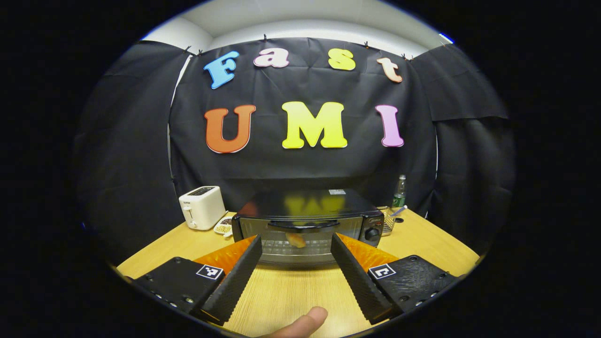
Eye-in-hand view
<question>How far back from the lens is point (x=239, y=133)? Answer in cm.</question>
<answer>73.9 centimeters</answer>
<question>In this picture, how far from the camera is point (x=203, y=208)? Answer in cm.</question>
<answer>48.3 centimeters</answer>
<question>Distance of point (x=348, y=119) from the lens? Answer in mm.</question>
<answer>749 millimeters</answer>
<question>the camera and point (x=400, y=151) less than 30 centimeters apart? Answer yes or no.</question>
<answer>no</answer>
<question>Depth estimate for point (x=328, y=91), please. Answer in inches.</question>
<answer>29.1 inches</answer>
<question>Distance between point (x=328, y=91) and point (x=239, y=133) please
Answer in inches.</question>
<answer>22.7 inches</answer>
